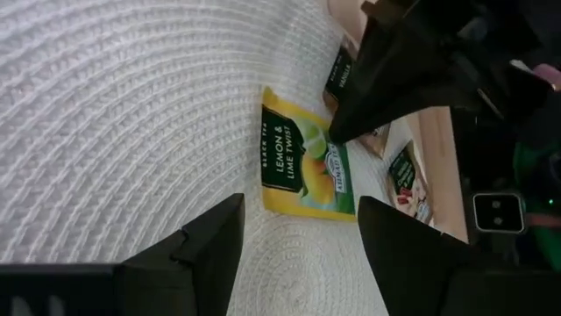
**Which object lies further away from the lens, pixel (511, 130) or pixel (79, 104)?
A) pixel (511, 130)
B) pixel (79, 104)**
A) pixel (511, 130)

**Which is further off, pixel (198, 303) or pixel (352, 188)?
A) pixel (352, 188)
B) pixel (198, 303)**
A) pixel (352, 188)

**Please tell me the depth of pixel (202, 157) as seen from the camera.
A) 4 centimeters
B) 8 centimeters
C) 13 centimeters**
C) 13 centimeters

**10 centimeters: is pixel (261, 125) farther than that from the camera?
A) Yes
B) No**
A) Yes

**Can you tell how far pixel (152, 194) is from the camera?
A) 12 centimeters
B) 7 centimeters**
A) 12 centimeters

